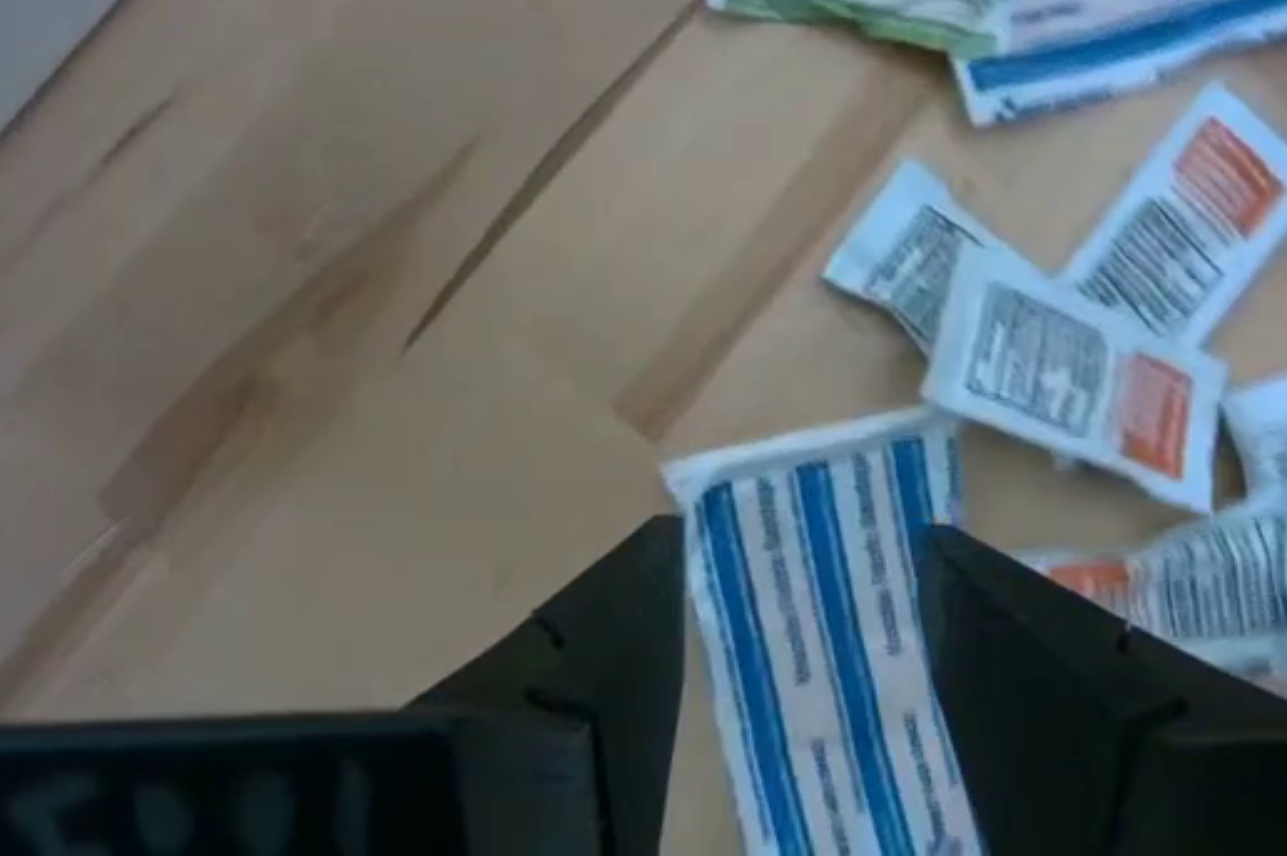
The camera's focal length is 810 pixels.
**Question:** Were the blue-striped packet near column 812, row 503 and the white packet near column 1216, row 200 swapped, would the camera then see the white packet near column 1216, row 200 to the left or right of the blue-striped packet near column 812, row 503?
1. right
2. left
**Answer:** 2

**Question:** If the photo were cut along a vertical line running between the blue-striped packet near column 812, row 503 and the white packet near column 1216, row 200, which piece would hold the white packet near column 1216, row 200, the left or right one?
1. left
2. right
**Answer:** 2

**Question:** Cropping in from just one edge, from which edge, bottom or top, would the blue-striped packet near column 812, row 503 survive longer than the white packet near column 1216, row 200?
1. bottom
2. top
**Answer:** 2

